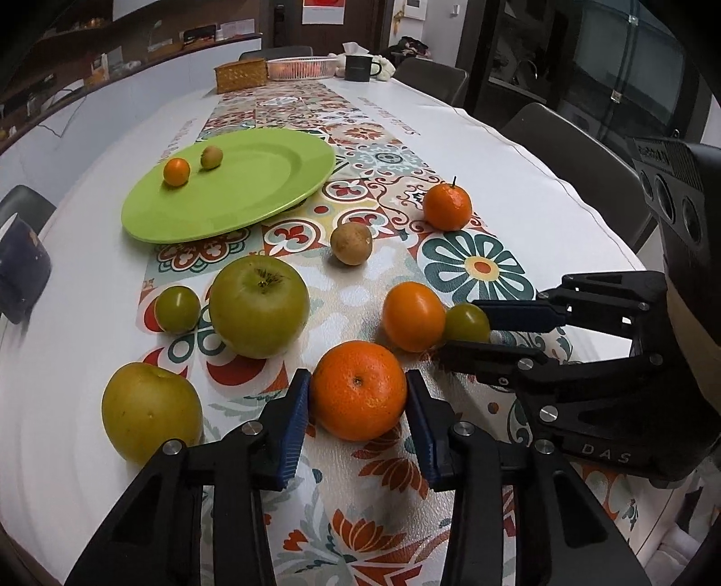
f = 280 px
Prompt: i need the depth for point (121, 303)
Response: The z-distance from the camera to point (121, 303) is 14.9cm.

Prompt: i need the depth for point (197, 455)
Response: The z-distance from the camera to point (197, 455) is 6.5cm.

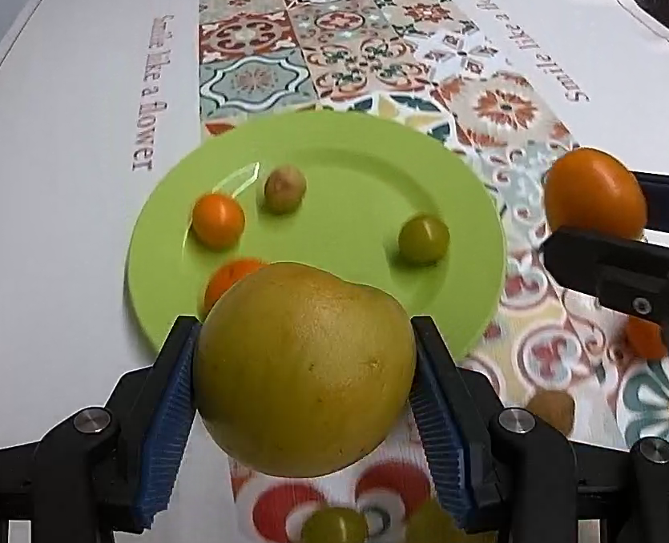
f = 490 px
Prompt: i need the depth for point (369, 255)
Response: The z-distance from the camera to point (369, 255) is 28.9cm.

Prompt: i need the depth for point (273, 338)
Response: The z-distance from the camera to point (273, 338) is 9.0cm.

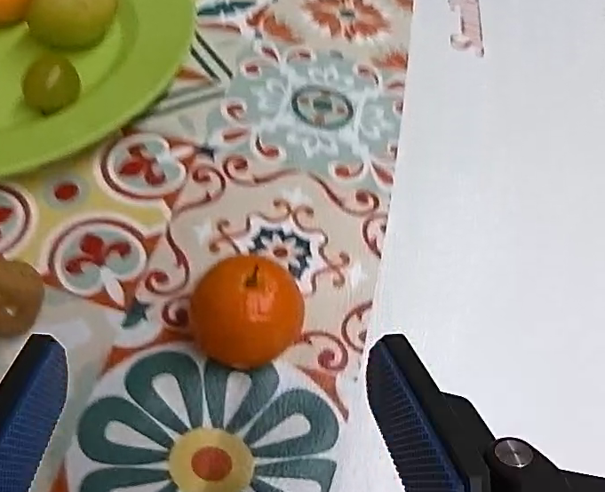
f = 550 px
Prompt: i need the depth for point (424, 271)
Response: The z-distance from the camera to point (424, 271) is 23.6cm.

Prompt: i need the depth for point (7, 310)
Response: The z-distance from the camera to point (7, 310) is 17.6cm.

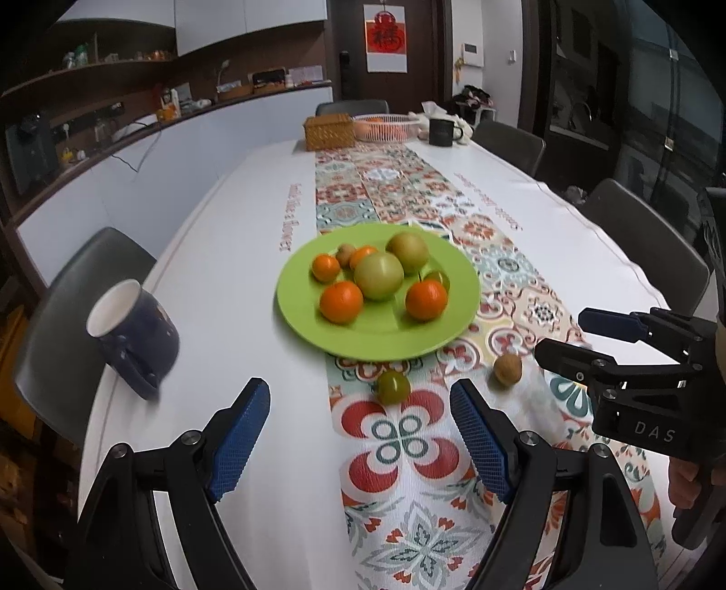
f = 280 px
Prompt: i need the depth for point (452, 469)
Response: The z-distance from the camera to point (452, 469) is 17.4cm.

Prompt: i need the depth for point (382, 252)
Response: The z-distance from the camera to point (382, 252) is 27.4cm.

